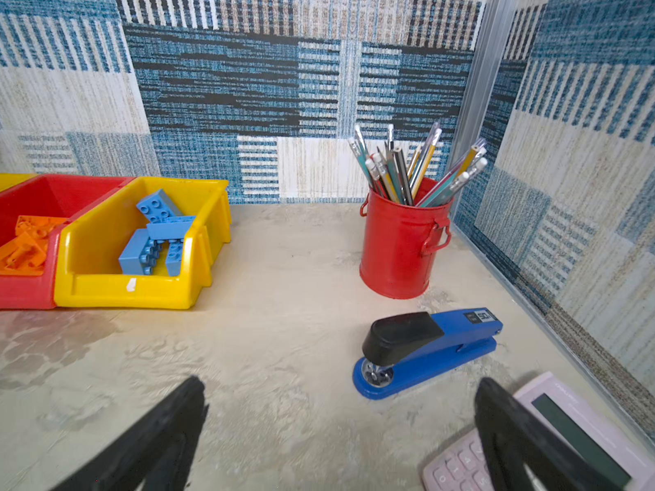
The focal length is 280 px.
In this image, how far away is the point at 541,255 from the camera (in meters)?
0.373

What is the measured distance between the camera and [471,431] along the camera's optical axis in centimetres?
21.6

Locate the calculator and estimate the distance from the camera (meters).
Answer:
[581,438], 0.196 meters

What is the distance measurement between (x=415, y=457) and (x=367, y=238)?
0.202 meters

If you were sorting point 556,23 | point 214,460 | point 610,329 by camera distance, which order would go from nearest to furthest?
point 214,460 → point 610,329 → point 556,23

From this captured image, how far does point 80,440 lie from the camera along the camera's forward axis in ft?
0.682

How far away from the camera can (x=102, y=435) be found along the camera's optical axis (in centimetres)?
21.1

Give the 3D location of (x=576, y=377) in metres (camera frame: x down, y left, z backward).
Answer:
(0.117, -0.238, -0.254)

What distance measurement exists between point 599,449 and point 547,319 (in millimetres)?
210

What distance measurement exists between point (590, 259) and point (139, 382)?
1.565 feet

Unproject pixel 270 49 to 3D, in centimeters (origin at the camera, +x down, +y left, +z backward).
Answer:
(-29.1, 8.9, -43.8)

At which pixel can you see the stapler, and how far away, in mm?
(427, 348), 229 mm

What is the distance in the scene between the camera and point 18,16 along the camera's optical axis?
39.6cm

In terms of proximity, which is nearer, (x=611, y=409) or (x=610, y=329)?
(x=611, y=409)

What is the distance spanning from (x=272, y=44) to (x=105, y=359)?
44.4cm

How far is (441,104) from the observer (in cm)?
50.1

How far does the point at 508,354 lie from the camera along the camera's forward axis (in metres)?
0.274

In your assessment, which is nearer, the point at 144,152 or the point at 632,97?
the point at 632,97

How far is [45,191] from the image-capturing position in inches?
14.96
